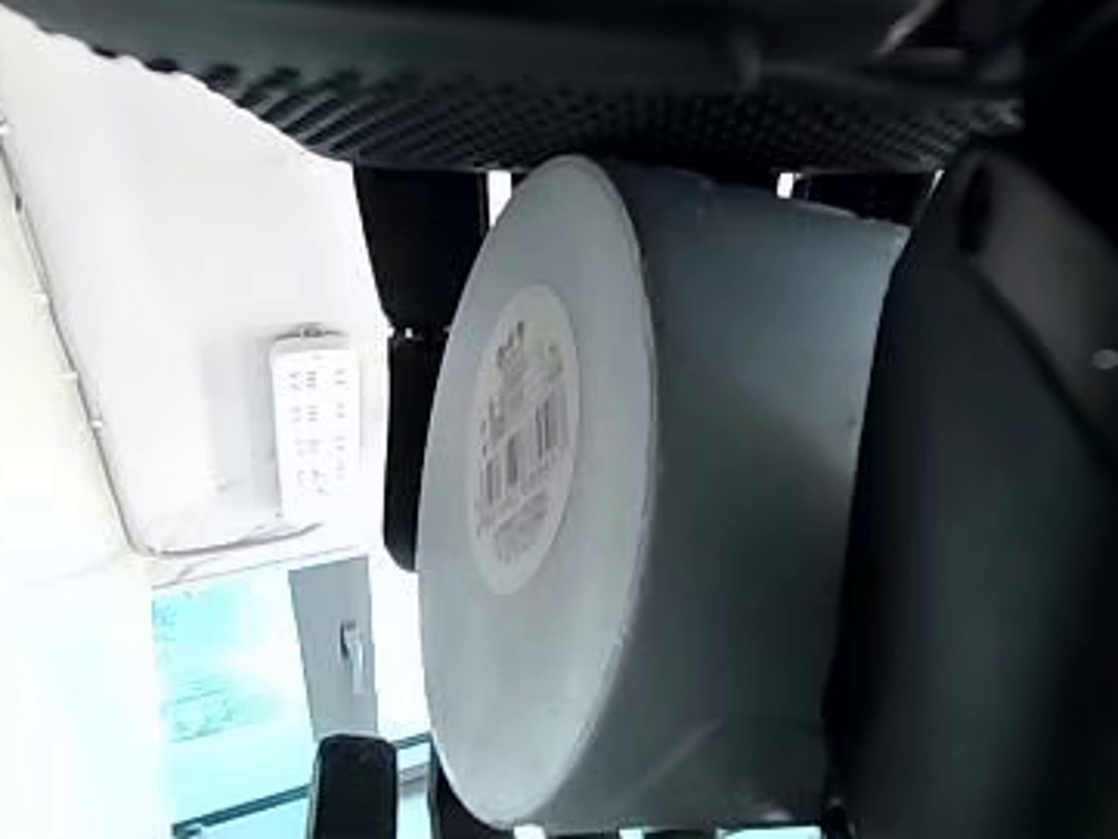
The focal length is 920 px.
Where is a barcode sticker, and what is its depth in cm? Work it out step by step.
Pixel: (524, 388)
Endpoints: (518, 590), (530, 290)
Apparent size = sqrt((530 - 518)^2 + (590 - 290)^2) = 300 px
True size ≈ 2.7 cm
Distance from the camera = focal length * true size / apparent size = 920 * 2.7 / 300 = 8.3 cm
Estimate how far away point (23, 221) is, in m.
0.622
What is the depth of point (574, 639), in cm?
7.0
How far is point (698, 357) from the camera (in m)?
0.066
